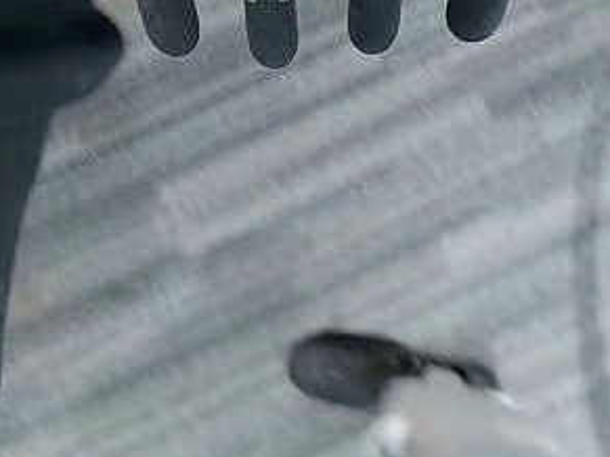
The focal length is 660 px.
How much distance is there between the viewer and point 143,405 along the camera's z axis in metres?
0.61

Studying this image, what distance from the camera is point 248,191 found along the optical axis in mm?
629

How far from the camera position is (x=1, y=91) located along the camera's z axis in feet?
0.18

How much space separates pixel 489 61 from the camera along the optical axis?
2.102 feet

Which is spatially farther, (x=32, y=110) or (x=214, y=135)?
(x=214, y=135)

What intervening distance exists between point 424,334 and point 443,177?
0.14m

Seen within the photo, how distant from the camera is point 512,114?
0.63 m

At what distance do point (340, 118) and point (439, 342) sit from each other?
0.23 m

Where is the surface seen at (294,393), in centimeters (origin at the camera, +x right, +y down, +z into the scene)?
(-1.1, 14.8, 60.9)

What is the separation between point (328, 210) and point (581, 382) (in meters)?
0.26

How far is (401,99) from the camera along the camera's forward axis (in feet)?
2.09

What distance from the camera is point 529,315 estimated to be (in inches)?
24.12

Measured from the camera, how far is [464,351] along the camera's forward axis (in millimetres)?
610

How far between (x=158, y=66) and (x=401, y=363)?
1.199ft

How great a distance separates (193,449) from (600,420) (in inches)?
13.90

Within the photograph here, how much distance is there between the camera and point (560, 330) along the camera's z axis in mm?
611

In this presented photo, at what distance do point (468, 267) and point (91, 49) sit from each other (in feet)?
1.92

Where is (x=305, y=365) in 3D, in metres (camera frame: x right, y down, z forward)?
(-0.002, 0.124, 0.610)

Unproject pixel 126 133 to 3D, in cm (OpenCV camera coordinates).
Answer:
(-17.6, -9.4, 63.6)

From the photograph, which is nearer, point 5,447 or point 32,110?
point 32,110

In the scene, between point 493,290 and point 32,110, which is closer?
point 32,110
